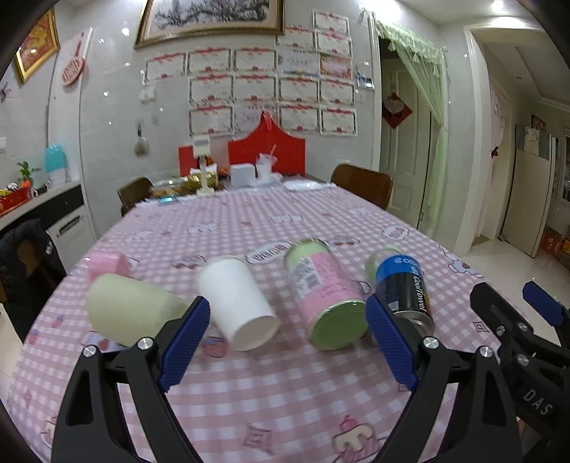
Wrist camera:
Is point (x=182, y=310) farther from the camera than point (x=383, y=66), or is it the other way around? The more distant is point (x=383, y=66).
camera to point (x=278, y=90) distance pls The camera is 113.0 cm from point (x=278, y=90).
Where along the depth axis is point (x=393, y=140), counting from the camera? Around 200.9 cm.
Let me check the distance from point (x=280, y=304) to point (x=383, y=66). Straight line: 268.3 cm.
